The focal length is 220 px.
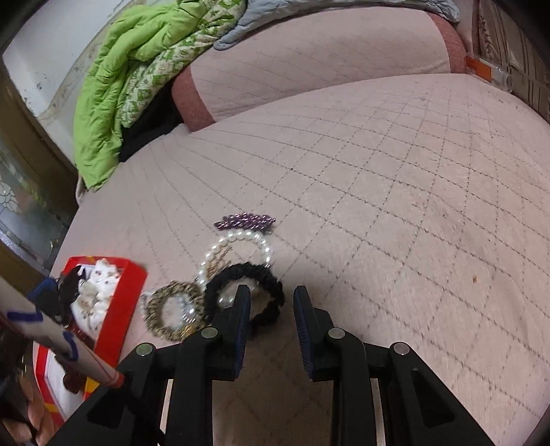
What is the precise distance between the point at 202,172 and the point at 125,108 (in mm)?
482

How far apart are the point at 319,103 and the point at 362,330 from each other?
0.345m

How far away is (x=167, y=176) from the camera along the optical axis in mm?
354

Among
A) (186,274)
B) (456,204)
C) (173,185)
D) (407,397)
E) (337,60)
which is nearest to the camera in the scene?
(407,397)

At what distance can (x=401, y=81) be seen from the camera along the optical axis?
0.307 meters

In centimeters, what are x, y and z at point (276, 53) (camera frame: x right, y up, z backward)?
(0.5, 37.2, -36.7)

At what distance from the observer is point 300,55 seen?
1.194 feet

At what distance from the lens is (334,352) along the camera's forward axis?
0.068 m

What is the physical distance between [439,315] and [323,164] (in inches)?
6.89

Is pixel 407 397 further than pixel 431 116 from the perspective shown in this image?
No

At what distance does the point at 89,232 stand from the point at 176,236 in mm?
365

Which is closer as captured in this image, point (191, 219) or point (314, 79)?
point (191, 219)

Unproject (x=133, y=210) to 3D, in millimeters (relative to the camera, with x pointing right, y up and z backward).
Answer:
(-255, 26, -330)

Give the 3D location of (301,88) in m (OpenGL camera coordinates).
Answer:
(0.060, 0.304, -0.419)

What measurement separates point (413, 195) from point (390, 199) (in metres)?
0.022

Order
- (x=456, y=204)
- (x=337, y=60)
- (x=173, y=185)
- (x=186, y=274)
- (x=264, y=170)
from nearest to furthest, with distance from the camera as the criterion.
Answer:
(x=456, y=204), (x=186, y=274), (x=264, y=170), (x=173, y=185), (x=337, y=60)

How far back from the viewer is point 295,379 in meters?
0.104

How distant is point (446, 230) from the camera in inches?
4.92

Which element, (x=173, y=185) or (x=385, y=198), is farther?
(x=173, y=185)

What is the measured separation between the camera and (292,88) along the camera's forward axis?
16.59 inches

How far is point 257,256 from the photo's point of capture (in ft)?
0.566

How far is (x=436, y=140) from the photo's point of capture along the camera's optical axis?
0.180 metres

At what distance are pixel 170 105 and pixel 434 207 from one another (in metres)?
0.651
